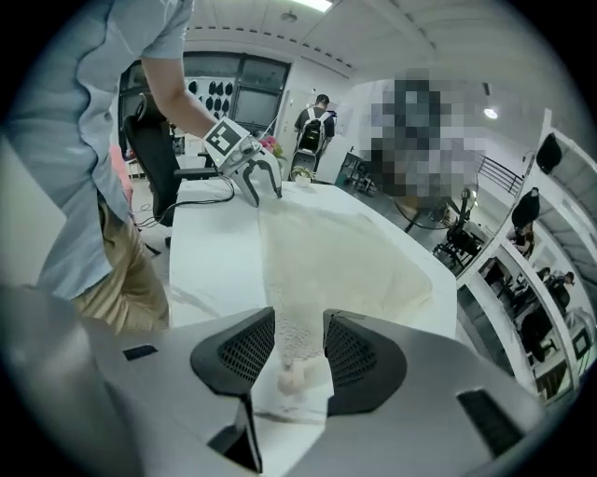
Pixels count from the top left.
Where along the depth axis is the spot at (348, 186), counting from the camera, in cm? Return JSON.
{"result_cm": 323.4}
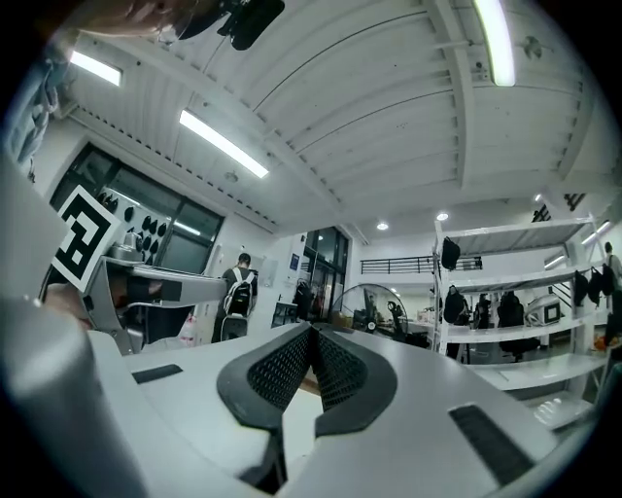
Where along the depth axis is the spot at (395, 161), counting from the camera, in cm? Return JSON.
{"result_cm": 151.8}
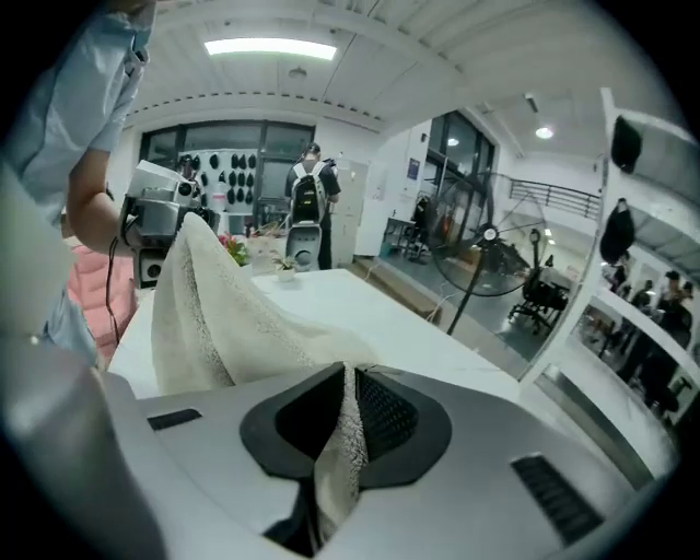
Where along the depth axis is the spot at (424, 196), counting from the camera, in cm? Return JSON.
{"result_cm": 351.9}
